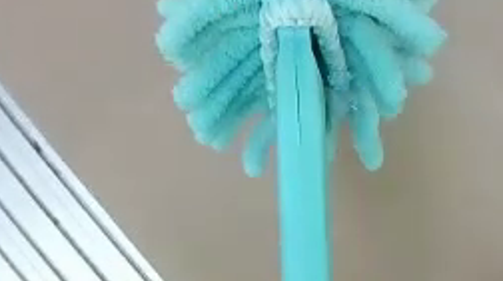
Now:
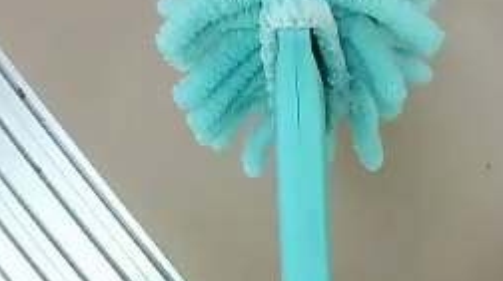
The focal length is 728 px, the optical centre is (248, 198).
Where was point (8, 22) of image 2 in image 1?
[26, 82]
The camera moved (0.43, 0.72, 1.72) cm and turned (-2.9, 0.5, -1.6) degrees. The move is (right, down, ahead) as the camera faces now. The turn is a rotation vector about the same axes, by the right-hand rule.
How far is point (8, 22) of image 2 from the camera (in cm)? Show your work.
Same point in image 1: (26, 82)
Lens distortion: too large to triangulate
Estimated depth ≈ 40.7 cm
